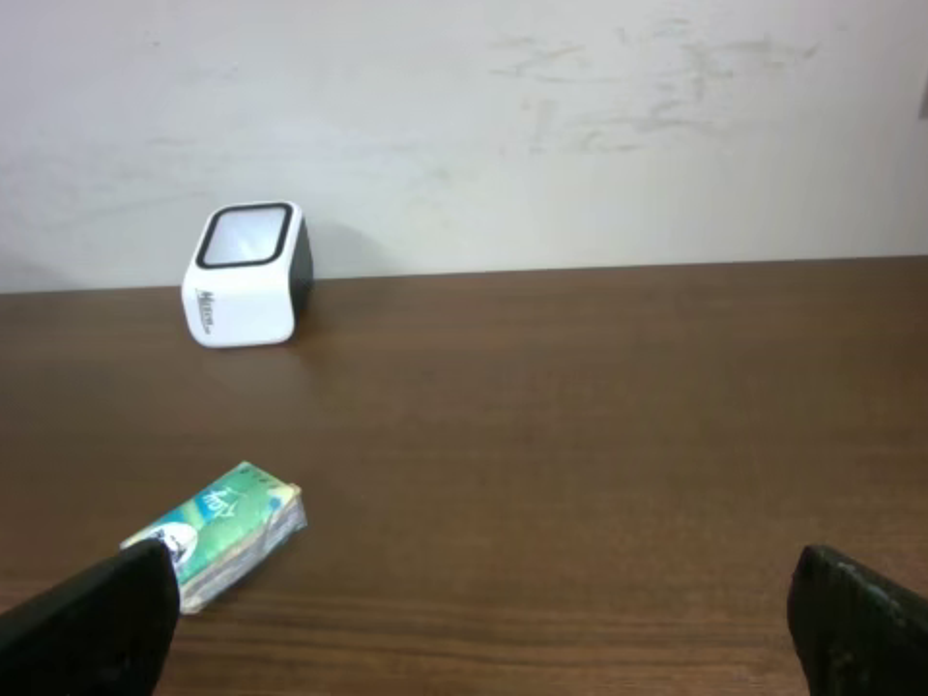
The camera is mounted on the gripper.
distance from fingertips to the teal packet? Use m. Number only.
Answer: 0.252
